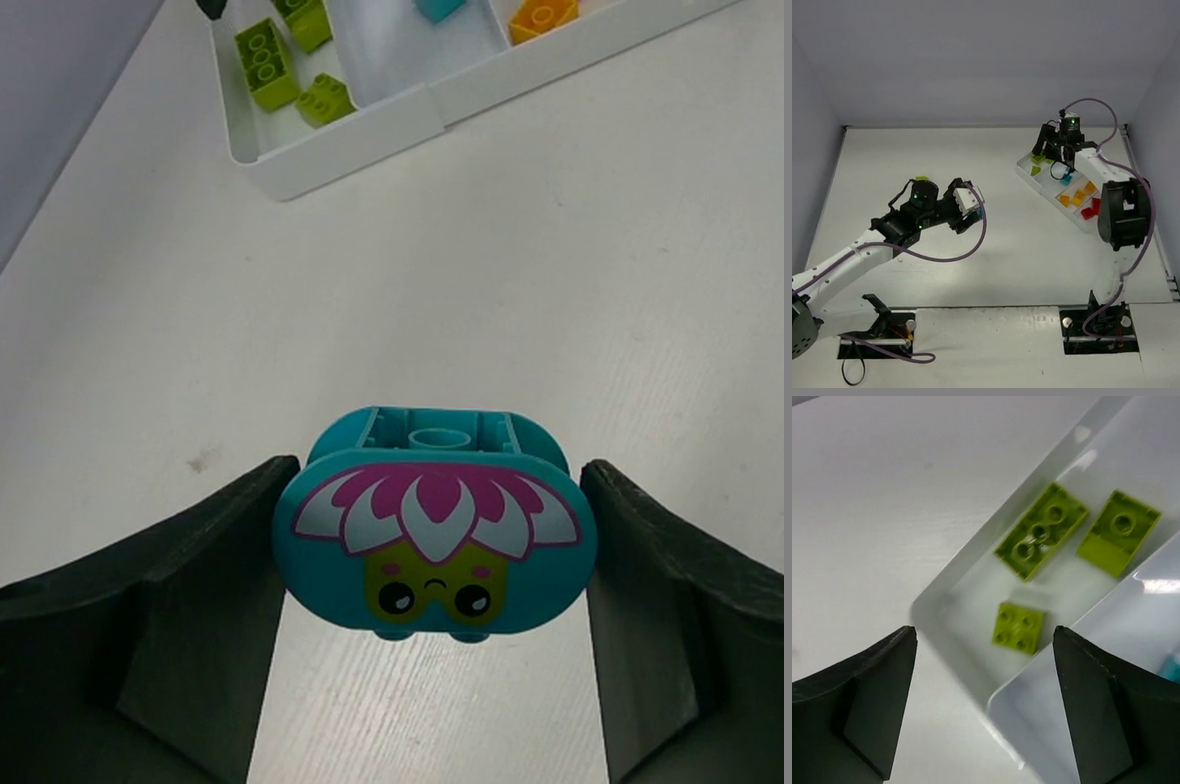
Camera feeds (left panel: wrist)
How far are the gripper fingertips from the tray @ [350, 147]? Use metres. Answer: around 0.32 metres
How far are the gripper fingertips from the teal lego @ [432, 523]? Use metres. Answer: around 0.03 metres
